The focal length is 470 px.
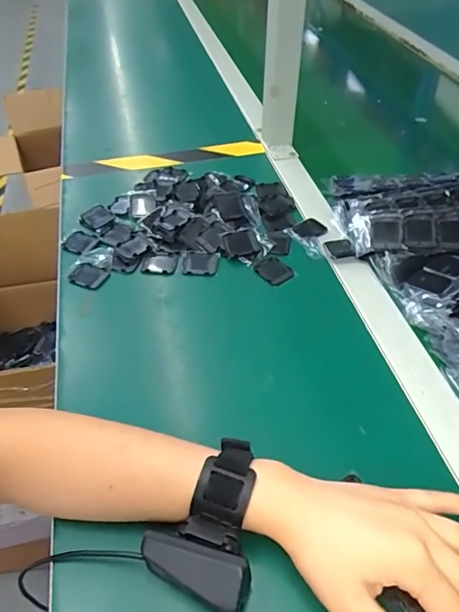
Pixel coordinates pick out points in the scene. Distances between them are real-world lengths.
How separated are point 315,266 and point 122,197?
0.272 m

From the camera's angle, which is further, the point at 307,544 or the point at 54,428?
the point at 54,428

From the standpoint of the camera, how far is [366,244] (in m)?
0.509

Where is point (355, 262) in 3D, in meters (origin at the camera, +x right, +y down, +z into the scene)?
(0.141, -0.049, 0.521)

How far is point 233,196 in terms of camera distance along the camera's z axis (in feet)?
1.952

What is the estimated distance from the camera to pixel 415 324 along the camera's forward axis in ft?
1.500

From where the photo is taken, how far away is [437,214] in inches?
19.86

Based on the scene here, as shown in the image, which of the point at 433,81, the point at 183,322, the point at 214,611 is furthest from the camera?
the point at 433,81

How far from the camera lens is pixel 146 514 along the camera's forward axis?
31.5 cm

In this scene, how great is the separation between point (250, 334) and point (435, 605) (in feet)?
0.839

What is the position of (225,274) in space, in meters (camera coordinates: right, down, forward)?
(-0.005, -0.035, 0.517)

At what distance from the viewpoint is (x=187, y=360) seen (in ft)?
1.421

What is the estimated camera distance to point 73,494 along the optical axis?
0.308m

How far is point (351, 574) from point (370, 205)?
38.8cm

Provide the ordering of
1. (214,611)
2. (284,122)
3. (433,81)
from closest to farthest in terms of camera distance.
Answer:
(214,611) → (284,122) → (433,81)

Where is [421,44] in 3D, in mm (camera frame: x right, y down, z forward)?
(425, -578, 1030)

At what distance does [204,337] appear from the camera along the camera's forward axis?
0.448 m

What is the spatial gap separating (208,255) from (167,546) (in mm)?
319

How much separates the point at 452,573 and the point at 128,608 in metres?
0.201

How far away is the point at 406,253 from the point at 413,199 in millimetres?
86

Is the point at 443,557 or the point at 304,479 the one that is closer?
the point at 443,557

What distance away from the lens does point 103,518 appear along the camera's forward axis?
32.4cm
